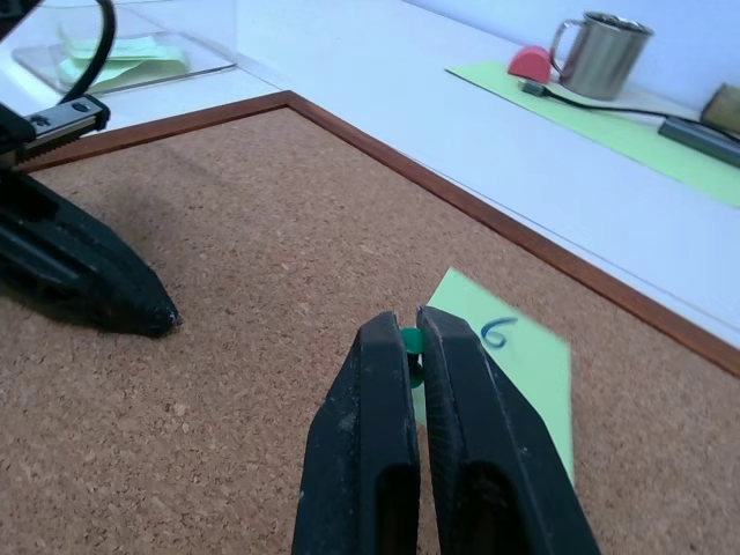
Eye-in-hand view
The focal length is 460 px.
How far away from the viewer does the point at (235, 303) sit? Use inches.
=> 7.1
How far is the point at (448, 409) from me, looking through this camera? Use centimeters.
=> 6.8
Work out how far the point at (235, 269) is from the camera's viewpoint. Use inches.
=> 7.7
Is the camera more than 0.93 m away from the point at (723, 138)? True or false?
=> False.
